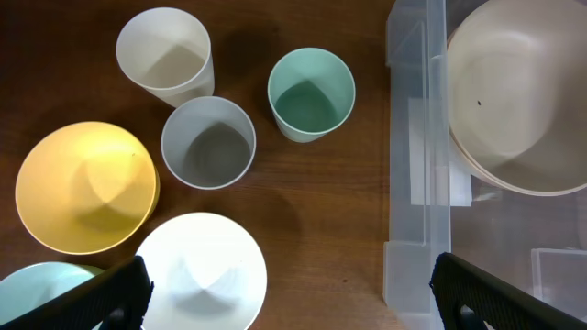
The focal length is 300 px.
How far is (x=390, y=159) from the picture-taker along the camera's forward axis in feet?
1.107

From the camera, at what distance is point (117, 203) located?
30.8cm

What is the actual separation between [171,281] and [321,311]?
155 millimetres

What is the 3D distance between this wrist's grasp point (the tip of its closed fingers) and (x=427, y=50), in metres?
0.201

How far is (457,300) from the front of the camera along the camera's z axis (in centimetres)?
8.3

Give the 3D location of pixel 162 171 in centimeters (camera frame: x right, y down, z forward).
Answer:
(-14.1, 0.6, 31.8)

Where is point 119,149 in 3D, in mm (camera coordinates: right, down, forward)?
(-184, -17, 312)

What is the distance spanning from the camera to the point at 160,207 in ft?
1.027

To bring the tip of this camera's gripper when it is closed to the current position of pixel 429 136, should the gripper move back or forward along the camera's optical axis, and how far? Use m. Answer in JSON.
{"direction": "forward", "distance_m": 0.122}

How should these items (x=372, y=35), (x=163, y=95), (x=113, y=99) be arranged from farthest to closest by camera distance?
(x=372, y=35)
(x=113, y=99)
(x=163, y=95)

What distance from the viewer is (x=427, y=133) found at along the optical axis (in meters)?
0.218

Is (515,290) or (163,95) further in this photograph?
(163,95)

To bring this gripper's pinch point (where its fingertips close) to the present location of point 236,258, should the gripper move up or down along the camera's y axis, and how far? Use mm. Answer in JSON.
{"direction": "down", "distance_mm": 60}

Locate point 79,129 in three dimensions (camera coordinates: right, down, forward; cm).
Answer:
(-20.0, -3.4, 27.5)

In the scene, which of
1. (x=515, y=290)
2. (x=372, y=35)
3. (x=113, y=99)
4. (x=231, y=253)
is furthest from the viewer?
(x=372, y=35)

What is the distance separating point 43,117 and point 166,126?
0.611 ft

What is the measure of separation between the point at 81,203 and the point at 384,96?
350 millimetres

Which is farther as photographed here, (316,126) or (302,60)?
(316,126)

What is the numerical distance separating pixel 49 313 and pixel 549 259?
44.5 cm

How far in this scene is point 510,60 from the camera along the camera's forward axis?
336 millimetres

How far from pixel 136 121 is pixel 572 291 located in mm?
522

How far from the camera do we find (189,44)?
300 mm

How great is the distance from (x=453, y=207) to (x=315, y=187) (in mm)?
159

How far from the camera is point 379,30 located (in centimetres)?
36.4

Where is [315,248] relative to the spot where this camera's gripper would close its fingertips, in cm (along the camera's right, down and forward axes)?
(2.4, 5.5, 22.4)

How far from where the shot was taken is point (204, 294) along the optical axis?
301 mm

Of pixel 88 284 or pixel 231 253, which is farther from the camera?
pixel 231 253
